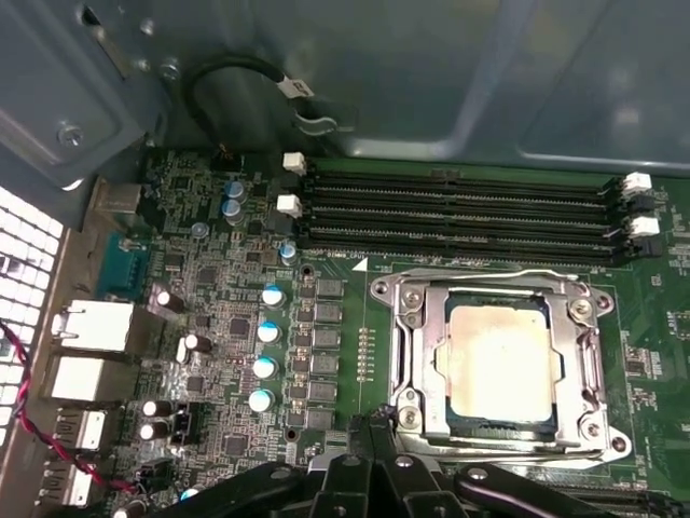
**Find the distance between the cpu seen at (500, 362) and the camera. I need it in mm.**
167

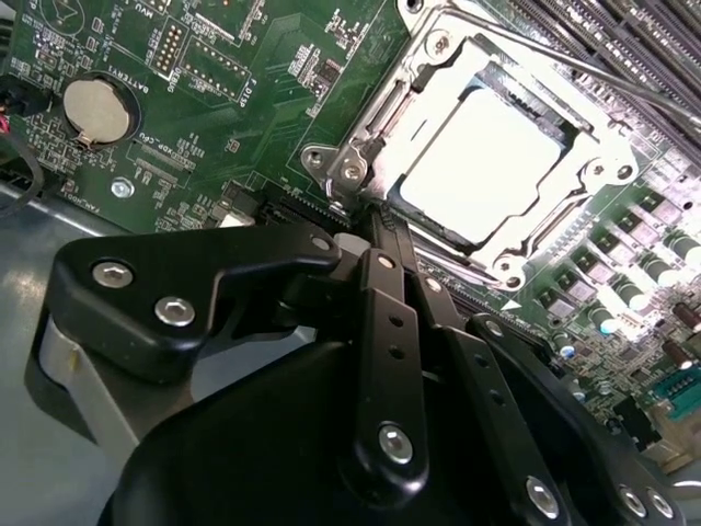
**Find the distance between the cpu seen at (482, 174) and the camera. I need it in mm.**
146

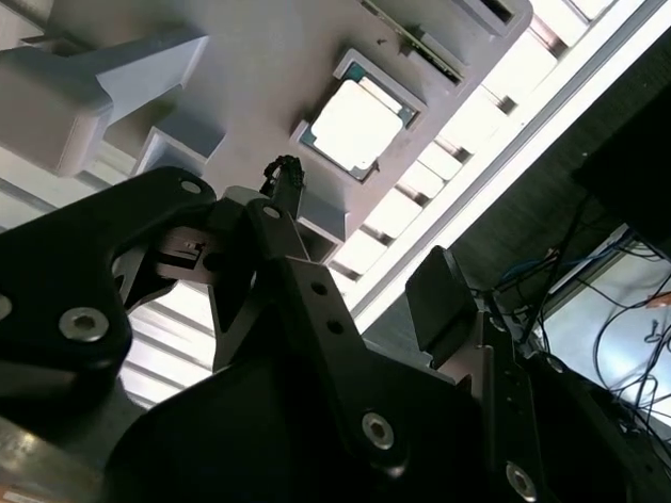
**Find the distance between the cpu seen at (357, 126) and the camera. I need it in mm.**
244

